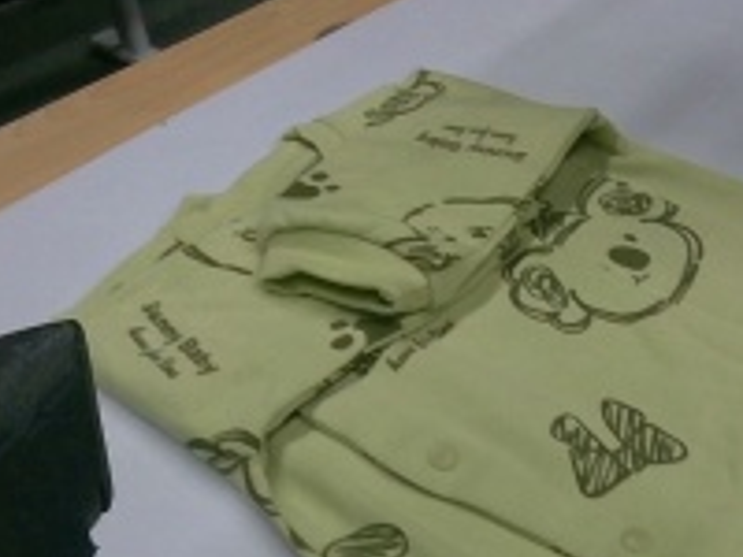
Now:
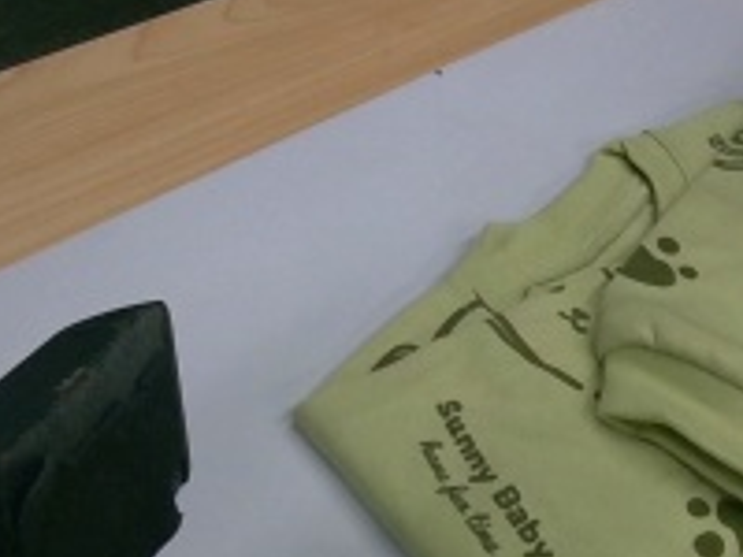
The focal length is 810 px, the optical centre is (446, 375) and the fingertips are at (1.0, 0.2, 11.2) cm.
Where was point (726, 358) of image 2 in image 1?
[337, 220]
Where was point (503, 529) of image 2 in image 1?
[183, 363]
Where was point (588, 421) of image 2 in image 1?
[257, 293]
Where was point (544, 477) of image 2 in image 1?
[217, 328]
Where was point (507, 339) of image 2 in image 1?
[196, 258]
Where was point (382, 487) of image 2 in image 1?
[100, 362]
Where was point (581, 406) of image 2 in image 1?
[251, 285]
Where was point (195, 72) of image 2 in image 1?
out of view
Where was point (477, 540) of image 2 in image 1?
[164, 373]
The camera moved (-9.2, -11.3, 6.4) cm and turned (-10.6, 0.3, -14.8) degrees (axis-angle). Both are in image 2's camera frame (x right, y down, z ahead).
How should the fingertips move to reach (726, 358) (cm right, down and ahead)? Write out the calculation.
Match in image 1: (337, 220)
Lens distortion: small
Corrected for the turn = (337, 220) rotated by (10.6, -0.3, 14.8) degrees = (392, 33)
Disparity in x = 392 - 726 = -334 px
Pixels from centre = 392 - 446 = -54 px
Depth = (focal length * move right - pixels from centre * move ahead) / disparity = (810 * (-9.2) - (-54) * 6.4) / (-334) = (-7452 - (-345.6)) / (-334) = -7106.4 / (-334) = 21.3 cm
Right of the camera = (x - centre x) * depth / focal length = (726 - 446) * 21.3 / 810 = 7.4 cm
Down from the camera = (y - centre y) * depth / focal length = (358 - 375) * 21.3 / 810 = -0.4 cm
Offset = (right, down, depth) - fingertips = (7.4, -0.4, 21.3) - (1.0, 0.2, 11.2) = (6.4, -0.6, 10.1) cm
Between the fingers? no
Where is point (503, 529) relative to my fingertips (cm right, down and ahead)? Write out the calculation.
Match in image 1: (183, 363)
Lens distortion: small
Corrected for the turn = (183, 363) rotated by (10.6, -0.3, 14.8) degrees = (203, 142)
Disparity in y = 142 - 529 = -387 px
Pixels from centre = 142 - 375 = -233 px
Depth = (focal length * move down - pixels from centre * move ahead) / disparity = (810 * (-11.3) - (-233) * 6.4) / (-387) = (-9153 - (-1491.2)) / (-387) = -7661.8 / (-387) = 19.8 cm
Right of the camera = (x - centre x) * depth / focal length = (503 - 446) * 19.8 / 810 = 1.4 cm
Down from the camera = (y - centre y) * depth / focal length = (529 - 375) * 19.8 / 810 = 3.8 cm
Offset = (right, down, depth) - fingertips = (1.4, 3.8, 19.8) - (1.0, 0.2, 11.2) = (0.4, 3.6, 8.6) cm
Between the fingers? no
